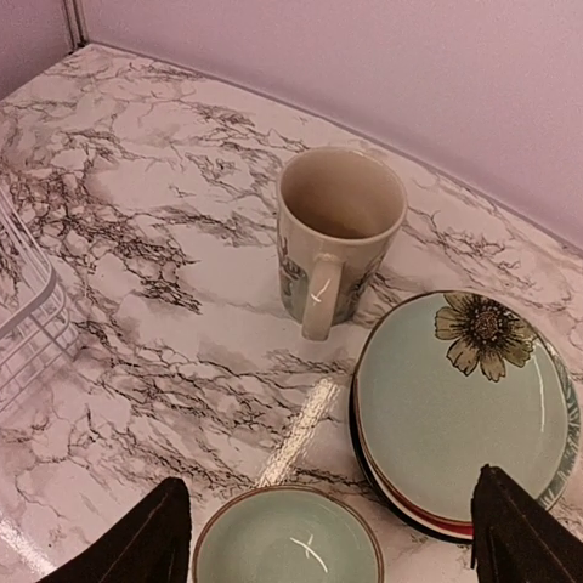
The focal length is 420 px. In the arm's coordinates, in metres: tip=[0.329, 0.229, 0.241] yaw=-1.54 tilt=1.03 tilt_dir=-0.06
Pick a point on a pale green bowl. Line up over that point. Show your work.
Pale green bowl: pixel (288, 541)
Where the gripper would land: (286, 517)
Error right in the picture ≈ 0.001 m
Error up in the picture ≈ -0.017 m
Picture right, in the arm's axes = (cos(yaw), sin(yaw)) = (cos(-1.54), sin(-1.54)) = (0.031, -1.000)
Picture up, in the arm's axes = (-sin(yaw), cos(yaw)) = (1.000, 0.031)
Move = error right · picture right + error up · picture up = 0.001 · (0.031, -1.000) + (-0.017) · (1.000, 0.031) = (-0.017, -0.002) m
Target = tip + move = (0.329, 0.229) + (-0.017, -0.002) = (0.312, 0.227) m
Distance to move = √((-0.017)² + (-0.002)²) = 0.017 m
Lined up before the move (within 0.02 m)? 0.017 < 0.02, so yes
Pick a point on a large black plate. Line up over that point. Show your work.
Large black plate: pixel (366, 468)
Where the gripper would land: (286, 517)
Error right in the picture ≈ 0.057 m
Error up in the picture ≈ 0.035 m
Picture right, in the arm's axes = (cos(yaw), sin(yaw)) = (cos(-1.54), sin(-1.54)) = (0.031, -1.000)
Picture up, in the arm's axes = (-sin(yaw), cos(yaw)) = (1.000, 0.031)
Move = error right · picture right + error up · picture up = 0.057 · (0.031, -1.000) + 0.035 · (1.000, 0.031) = (0.037, -0.056) m
Target = tip + move = (0.329, 0.229) + (0.037, -0.056) = (0.366, 0.173) m
Distance to move = √(0.037² + (-0.056)²) = 0.067 m
Lined up before the move (within 0.02 m)? 0.067 ≥ 0.02, so no
